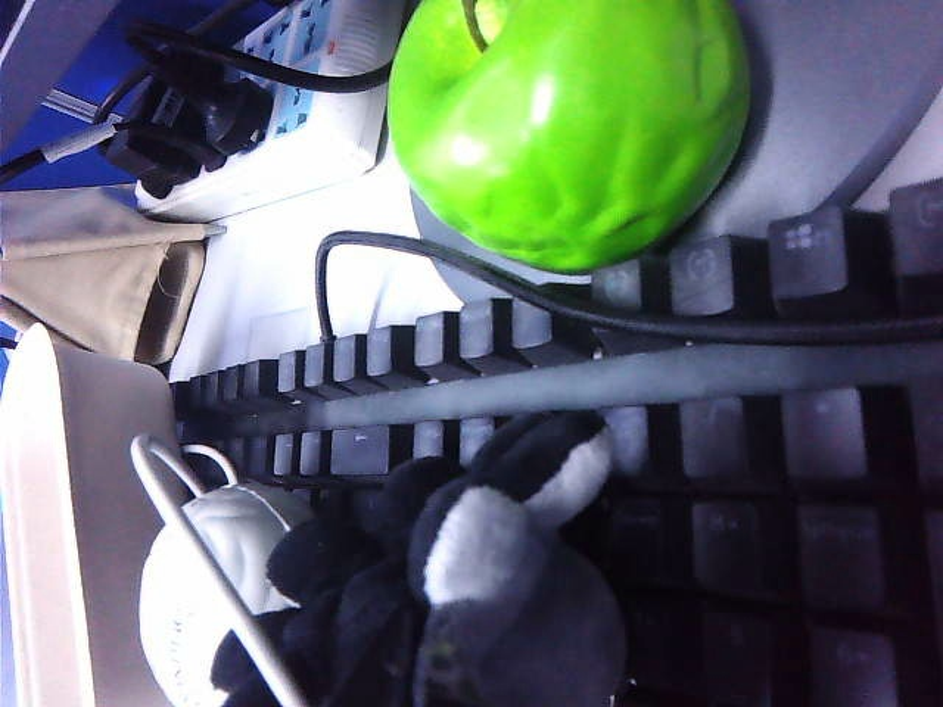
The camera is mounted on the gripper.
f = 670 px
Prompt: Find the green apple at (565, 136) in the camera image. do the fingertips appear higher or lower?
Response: Lower

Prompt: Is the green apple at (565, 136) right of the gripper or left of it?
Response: Right

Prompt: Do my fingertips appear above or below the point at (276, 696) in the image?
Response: Above

